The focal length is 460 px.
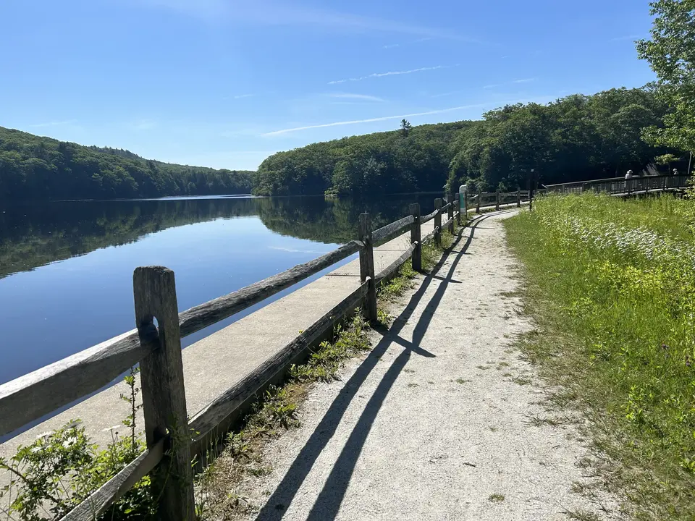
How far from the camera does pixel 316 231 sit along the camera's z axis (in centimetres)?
3475

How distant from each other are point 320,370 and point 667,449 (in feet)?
9.15

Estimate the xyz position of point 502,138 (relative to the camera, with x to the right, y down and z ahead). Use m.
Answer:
(26.01, -20.43, 77.00)

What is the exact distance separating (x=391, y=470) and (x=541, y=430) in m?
1.18

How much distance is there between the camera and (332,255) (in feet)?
16.4

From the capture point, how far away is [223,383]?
426 cm

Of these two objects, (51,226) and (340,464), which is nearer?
(340,464)

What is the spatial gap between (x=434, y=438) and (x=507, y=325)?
2.93 metres

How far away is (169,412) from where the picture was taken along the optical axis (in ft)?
7.28

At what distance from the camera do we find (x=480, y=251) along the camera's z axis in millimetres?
12250

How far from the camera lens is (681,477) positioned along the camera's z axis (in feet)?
8.48

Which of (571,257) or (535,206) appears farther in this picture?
(535,206)

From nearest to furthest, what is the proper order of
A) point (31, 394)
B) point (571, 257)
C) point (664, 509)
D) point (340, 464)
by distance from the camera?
point (31, 394) < point (664, 509) < point (340, 464) < point (571, 257)

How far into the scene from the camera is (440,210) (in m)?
12.2

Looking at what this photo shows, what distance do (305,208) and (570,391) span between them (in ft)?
213

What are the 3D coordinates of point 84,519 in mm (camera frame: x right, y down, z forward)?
(-1043, 1028, 1821)

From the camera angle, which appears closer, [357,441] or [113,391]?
[357,441]

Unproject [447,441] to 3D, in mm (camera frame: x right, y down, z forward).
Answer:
(700, 1276, 3234)

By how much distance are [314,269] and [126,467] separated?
8.91 feet

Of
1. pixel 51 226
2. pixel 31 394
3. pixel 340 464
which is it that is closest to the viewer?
pixel 31 394

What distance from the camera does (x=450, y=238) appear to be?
1442cm

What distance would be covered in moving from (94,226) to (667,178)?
4687 centimetres

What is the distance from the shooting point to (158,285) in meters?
2.15
